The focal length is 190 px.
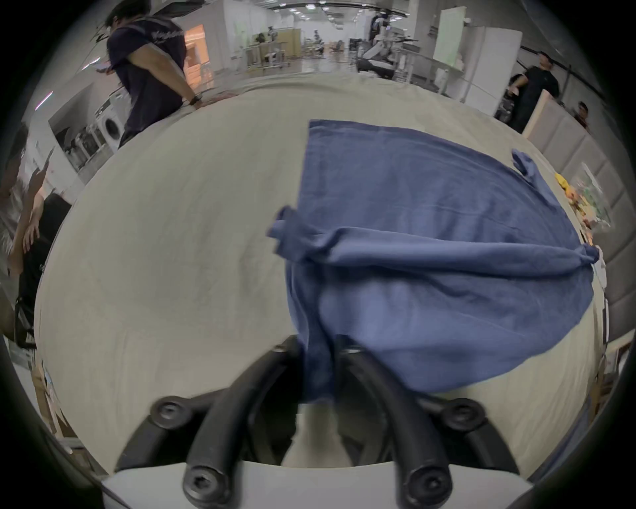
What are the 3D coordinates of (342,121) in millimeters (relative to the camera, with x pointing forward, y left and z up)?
(225, -35, 192)

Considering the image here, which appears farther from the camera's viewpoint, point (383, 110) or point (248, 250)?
point (383, 110)

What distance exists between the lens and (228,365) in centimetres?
9.8

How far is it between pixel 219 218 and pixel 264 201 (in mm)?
43

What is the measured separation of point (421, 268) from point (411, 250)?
1.7cm

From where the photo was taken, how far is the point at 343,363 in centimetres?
7.8

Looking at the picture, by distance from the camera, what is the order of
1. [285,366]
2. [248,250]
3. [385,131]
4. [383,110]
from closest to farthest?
[285,366], [248,250], [385,131], [383,110]

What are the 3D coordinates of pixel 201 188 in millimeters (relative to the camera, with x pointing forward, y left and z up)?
(173, 128, 73)

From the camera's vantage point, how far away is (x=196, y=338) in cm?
10.5

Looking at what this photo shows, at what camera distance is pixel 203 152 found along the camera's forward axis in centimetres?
21.3

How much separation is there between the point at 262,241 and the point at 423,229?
0.13 meters

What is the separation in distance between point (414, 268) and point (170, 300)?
0.19 metres

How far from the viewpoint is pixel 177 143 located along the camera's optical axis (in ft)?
0.82

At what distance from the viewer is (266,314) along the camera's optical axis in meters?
0.12

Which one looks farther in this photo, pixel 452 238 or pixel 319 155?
pixel 319 155

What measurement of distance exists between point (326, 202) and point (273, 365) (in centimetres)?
12.8

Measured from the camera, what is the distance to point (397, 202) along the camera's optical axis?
6.14 inches

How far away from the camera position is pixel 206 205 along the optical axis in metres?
0.16

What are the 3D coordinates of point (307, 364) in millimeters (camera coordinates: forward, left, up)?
(92, 6, -59)

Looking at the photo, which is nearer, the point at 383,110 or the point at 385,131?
the point at 385,131

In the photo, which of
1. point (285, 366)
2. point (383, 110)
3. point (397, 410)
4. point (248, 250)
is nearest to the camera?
point (397, 410)

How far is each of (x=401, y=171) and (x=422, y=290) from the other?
12.6 centimetres

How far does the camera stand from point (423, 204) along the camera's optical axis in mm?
154
